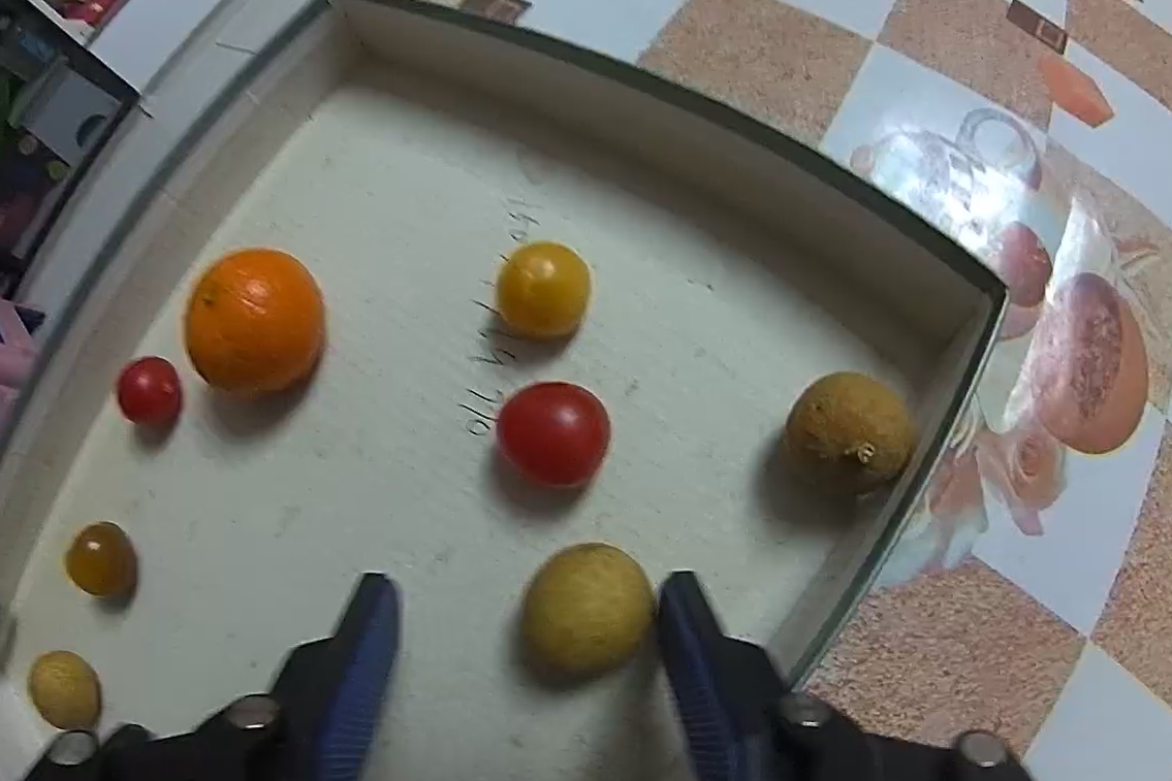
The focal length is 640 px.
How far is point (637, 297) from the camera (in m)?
0.147
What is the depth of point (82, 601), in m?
0.170
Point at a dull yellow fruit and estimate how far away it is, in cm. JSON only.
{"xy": [590, 603], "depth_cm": 11.2}
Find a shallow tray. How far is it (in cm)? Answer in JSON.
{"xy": [394, 141], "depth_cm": 17.5}
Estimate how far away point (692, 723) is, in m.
0.085
